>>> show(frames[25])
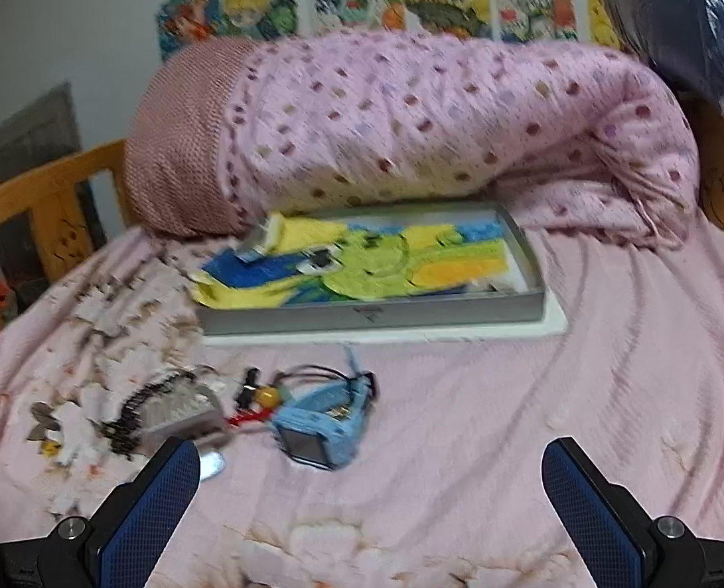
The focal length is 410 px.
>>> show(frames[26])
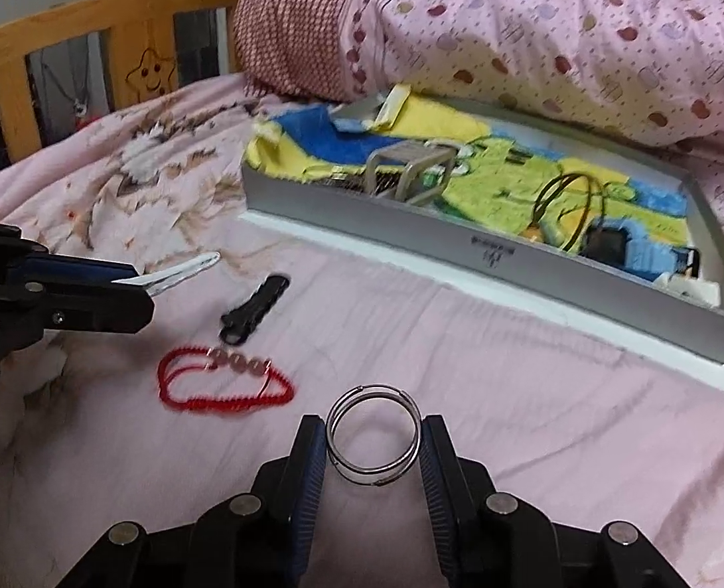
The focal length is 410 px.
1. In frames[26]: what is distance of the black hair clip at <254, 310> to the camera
It's about 19.6 cm away.
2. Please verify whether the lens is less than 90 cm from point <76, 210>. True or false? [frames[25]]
true
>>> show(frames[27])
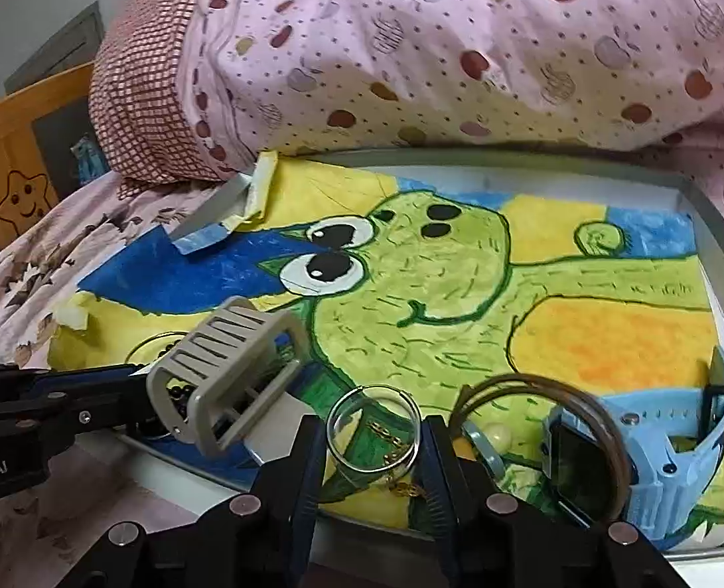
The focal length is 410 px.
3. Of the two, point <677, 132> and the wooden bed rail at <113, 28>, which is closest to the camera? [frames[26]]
It's point <677, 132>.
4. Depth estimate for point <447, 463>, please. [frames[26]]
I'd estimate 9.6 cm.
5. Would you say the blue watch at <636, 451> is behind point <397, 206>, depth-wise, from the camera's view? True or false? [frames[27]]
false
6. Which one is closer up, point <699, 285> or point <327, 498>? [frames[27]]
Point <327, 498> is nearer the lens.
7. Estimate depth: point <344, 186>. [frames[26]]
Depth: 29.7 cm.
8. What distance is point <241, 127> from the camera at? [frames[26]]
It's about 44.4 cm away.
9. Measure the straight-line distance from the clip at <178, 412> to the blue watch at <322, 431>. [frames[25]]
Looks like 9.5 cm.
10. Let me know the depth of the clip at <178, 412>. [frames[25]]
The depth is 23.6 cm.
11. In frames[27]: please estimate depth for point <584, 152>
Depth: 23.8 cm.
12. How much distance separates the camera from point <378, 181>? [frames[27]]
It's 30.1 cm away.
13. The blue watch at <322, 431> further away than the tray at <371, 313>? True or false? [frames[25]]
false
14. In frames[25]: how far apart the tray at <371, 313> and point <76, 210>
Somewhere around 60.9 cm.
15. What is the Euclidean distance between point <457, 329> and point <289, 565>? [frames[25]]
Around 24.9 cm.
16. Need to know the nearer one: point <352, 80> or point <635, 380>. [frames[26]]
Point <635, 380>, I think.
